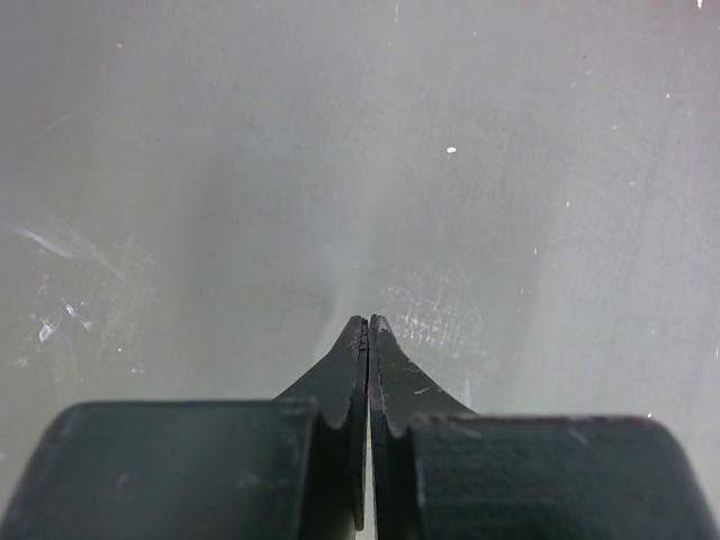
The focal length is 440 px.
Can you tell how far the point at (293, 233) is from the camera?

170 mm

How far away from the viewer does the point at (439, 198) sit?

186 mm

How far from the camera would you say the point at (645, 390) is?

220 mm

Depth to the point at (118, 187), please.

153 mm

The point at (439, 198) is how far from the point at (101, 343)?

140 mm

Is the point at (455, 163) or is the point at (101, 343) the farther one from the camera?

The point at (455, 163)

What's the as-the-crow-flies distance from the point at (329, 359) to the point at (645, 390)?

195 mm

